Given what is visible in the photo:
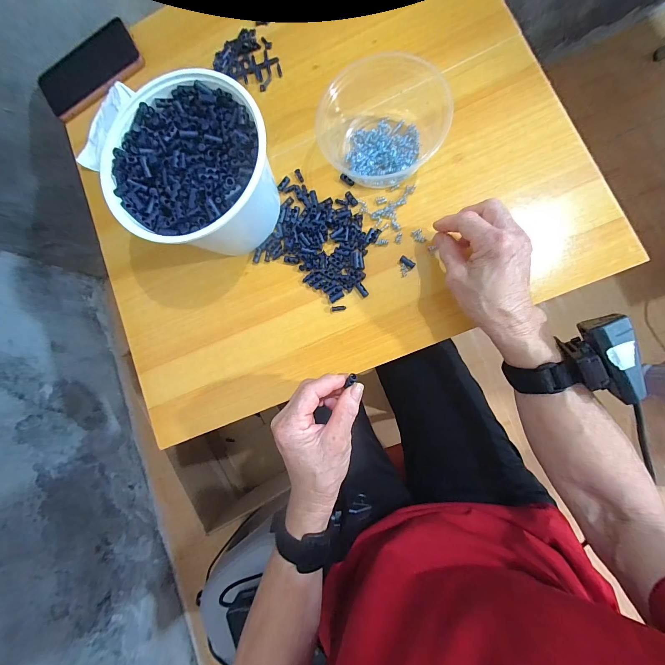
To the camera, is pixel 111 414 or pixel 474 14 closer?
pixel 474 14

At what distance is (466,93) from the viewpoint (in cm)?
36.4

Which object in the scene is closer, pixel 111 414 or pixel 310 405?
pixel 310 405

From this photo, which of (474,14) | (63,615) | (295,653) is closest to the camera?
(295,653)

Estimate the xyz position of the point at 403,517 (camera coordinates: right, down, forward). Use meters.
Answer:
(0.088, 0.230, 0.379)

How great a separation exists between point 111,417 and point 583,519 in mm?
1073

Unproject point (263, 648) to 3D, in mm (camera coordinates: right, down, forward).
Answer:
(-59, 266, 257)

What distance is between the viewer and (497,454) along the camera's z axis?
1.231 ft

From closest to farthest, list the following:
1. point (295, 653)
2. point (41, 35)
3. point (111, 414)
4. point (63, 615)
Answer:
point (295, 653), point (41, 35), point (63, 615), point (111, 414)

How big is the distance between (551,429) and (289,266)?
322 millimetres

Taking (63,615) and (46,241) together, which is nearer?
(63,615)

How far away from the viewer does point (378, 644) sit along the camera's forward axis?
23.3 cm

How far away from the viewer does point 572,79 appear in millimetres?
835

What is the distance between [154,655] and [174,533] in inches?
10.05

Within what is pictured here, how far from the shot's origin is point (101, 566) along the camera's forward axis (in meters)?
0.728

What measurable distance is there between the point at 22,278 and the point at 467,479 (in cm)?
113.1

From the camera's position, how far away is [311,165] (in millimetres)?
388

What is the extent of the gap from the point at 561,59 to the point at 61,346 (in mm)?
1577

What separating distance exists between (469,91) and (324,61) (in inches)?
7.47

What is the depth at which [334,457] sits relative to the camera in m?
0.262

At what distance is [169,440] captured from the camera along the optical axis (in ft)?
1.269

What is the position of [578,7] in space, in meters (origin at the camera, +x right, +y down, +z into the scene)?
(0.570, -0.752, 0.707)

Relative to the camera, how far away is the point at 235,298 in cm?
39.4
